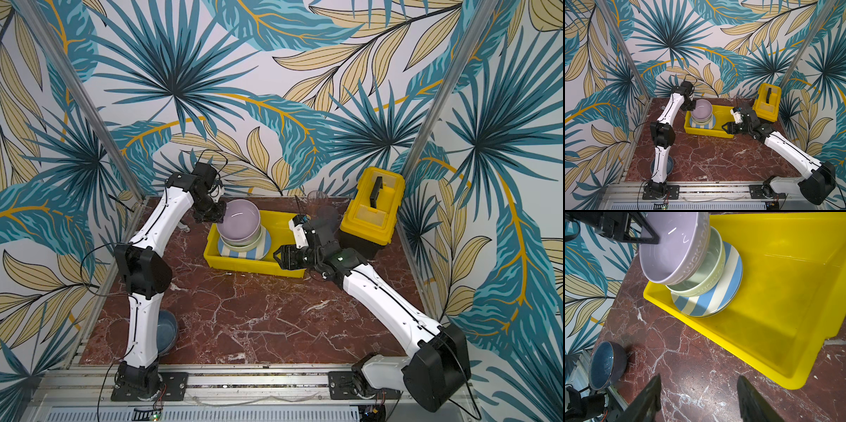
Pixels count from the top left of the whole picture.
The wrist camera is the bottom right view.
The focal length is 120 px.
Seen from my wrist camera, is the green bowl at (707, 282) above or below my line, and how far? Report lengths in mm.
Answer:
31 up
Is the green bowl at (707, 282) leftward or rightward of the gripper?
Answer:
right
Along the gripper's pointing direction, would the green bowl at (707, 282) lie beyond a 400 millimetres advance? Write 1 for yes and 0 for no.
Answer:
0
